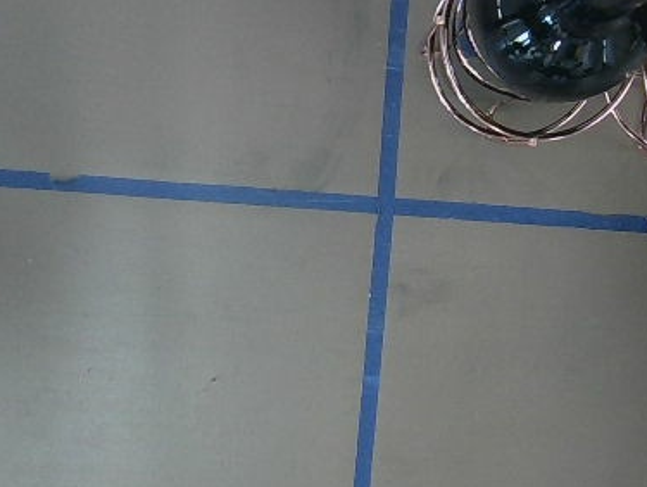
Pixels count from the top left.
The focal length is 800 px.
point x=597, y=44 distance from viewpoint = 27 centimeters.
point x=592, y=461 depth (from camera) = 47 centimeters.
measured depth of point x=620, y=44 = 27 centimeters.
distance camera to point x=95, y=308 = 47 centimeters.
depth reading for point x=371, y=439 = 48 centimeters.
